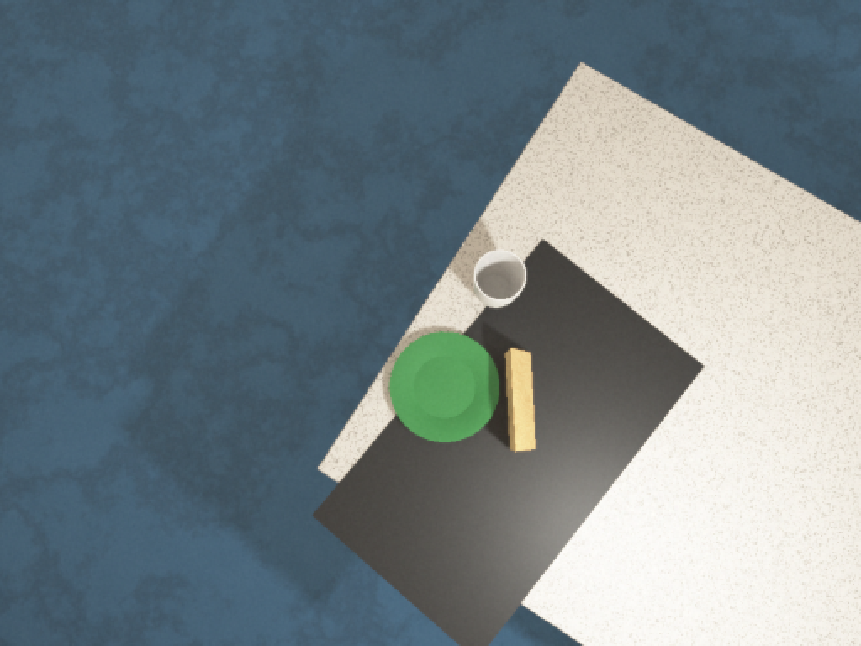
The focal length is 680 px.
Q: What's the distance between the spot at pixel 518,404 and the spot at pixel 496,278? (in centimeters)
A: 22 cm
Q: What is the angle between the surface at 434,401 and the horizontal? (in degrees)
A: 0°
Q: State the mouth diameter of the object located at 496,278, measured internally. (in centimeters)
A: 7 cm
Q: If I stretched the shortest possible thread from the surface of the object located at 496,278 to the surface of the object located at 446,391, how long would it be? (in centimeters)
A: 6 cm
